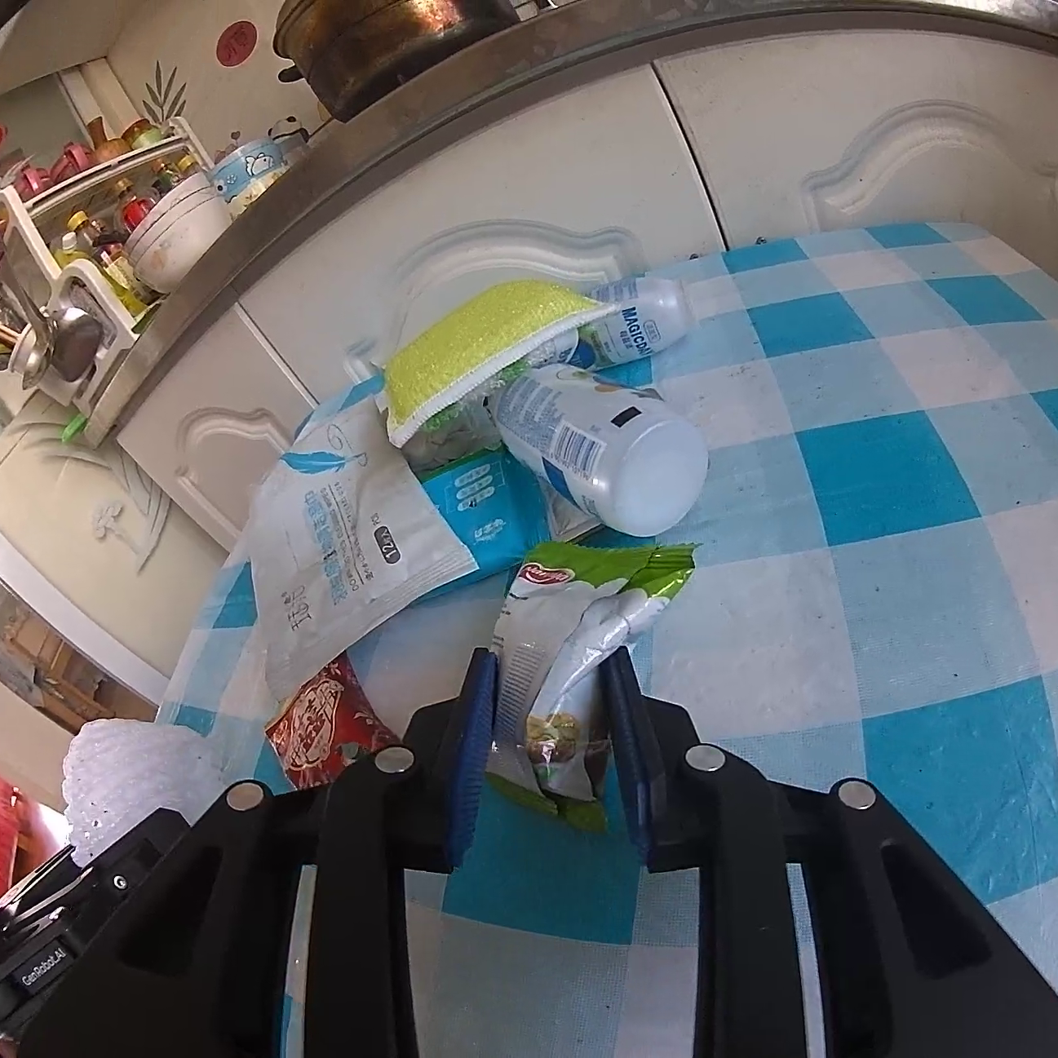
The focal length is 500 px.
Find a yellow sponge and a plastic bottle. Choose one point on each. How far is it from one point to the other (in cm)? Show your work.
Yellow sponge: pixel (471, 341), depth: about 17.2 cm
Plastic bottle: pixel (602, 453), depth: about 13.1 cm
Offset in the image plane: about 6.6 cm
Depth offset = 17.2 - 13.1 = 4.1 cm
Straight-line distance = sqrt(offset in the image plane^2 + depth offset^2) = sqrt(6.6^2 + 4.1^2) = 7.8 cm
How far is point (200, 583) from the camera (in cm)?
72.1
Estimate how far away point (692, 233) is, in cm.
30.4
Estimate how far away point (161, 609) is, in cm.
64.1
